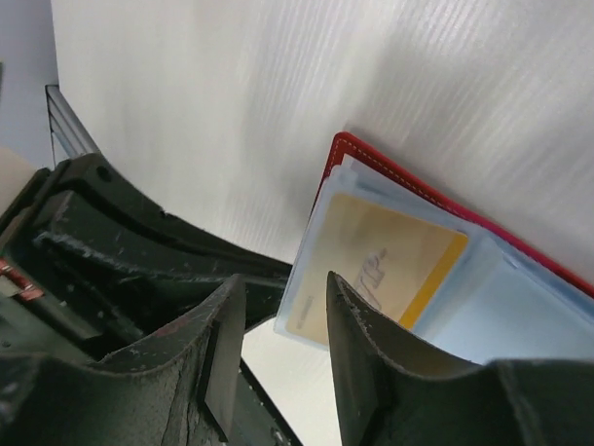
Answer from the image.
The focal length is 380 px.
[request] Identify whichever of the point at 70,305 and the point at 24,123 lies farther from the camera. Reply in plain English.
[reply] The point at 24,123 sits farther back.
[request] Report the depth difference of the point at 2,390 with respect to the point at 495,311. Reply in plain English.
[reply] -11.1cm.
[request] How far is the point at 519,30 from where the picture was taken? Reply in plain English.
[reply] 12.0cm from the camera.
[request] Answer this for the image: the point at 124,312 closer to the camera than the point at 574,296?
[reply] Nope.
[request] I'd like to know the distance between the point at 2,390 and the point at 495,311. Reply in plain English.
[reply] 15.0cm or so.
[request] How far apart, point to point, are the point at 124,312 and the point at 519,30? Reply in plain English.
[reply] Approximately 17.6cm.
